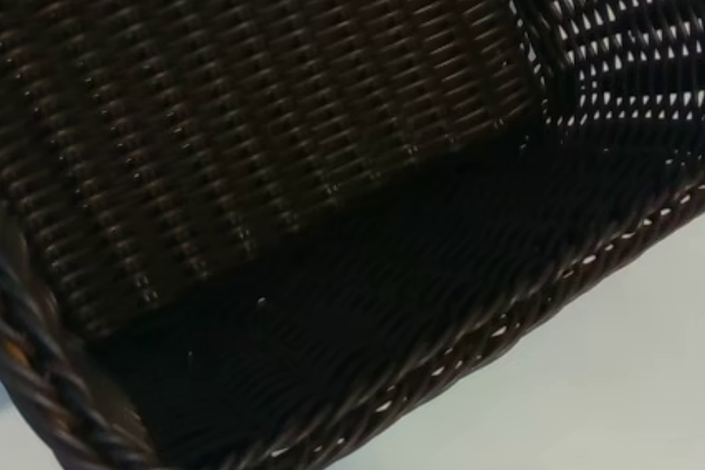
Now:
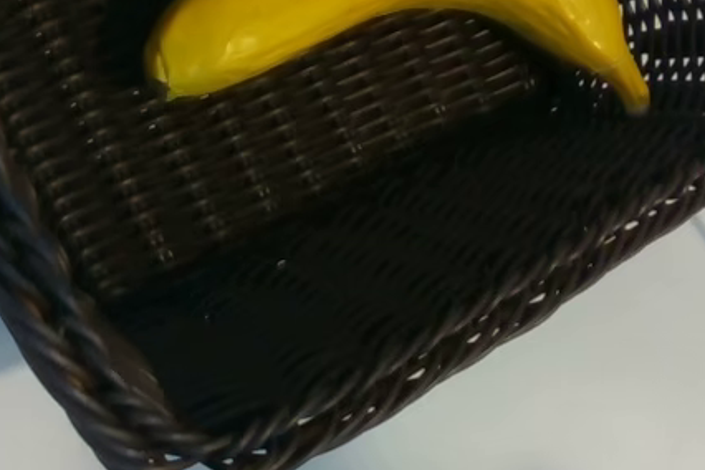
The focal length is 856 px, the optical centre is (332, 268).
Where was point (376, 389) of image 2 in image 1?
[345, 421]
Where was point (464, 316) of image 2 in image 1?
[428, 351]
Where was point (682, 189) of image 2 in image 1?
[638, 224]
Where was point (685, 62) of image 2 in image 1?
[645, 100]
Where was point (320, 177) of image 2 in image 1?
[297, 218]
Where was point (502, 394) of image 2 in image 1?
[481, 420]
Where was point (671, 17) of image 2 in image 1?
[630, 58]
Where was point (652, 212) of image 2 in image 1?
[609, 247]
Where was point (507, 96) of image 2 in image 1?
[477, 135]
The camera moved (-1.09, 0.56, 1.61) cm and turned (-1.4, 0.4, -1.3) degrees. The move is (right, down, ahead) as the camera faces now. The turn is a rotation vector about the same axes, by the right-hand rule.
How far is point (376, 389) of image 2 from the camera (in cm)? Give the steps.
In image 1: (345, 421)
Lens distortion: small
With the camera's turn undone = (345, 421) rotated by (1.4, -0.4, 1.3) degrees = (336, 400)
Shift in x = 336 - 376 = -40 px
Pixels from centre = 336 - 332 = 4 px
Depth = (focal length * move right - pixels from centre * move ahead) / shift = (856 * (-1.09) - 4 * 1.61) / (-40) = (-933.04 - 6.44) / (-40) = -939.48 / (-40) = 23.5 cm
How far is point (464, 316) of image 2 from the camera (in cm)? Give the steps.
In image 1: (428, 351)
Lens distortion: small
With the camera's turn undone = (428, 351) rotated by (1.4, -0.4, 1.3) degrees = (420, 332)
Shift in x = 420 - 464 = -44 px
Pixels from centre = 420 - 332 = 88 px
Depth = (focal length * move right - pixels from centre * move ahead) / shift = (856 * (-1.09) - 88 * 1.61) / (-44) = (-933.04 - 141.68) / (-44) = -1074.72 / (-44) = 24.4 cm
